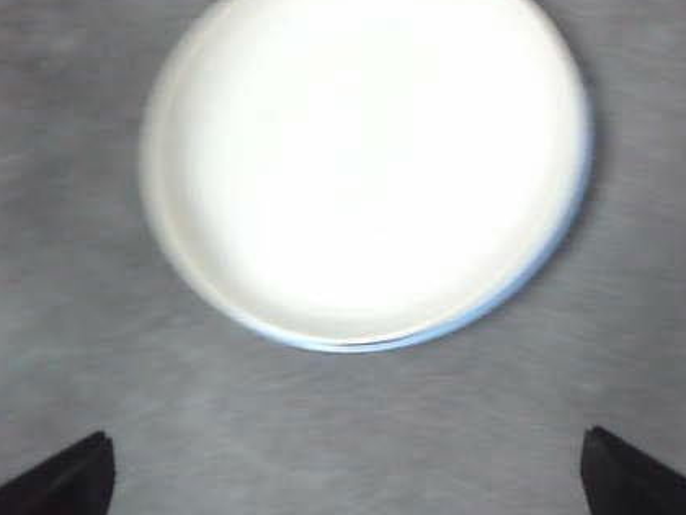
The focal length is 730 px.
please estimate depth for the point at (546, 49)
about 0.349 m
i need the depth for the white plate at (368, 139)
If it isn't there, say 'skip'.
about 0.379 m
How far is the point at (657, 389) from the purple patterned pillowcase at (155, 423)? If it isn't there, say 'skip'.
skip
